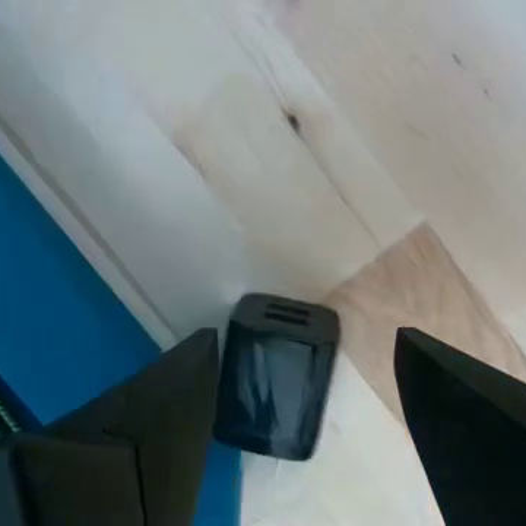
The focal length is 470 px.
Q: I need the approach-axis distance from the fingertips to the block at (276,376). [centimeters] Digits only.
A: 1.4
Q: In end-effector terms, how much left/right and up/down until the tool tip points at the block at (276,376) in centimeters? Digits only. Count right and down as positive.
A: (-0.8, 1.6)
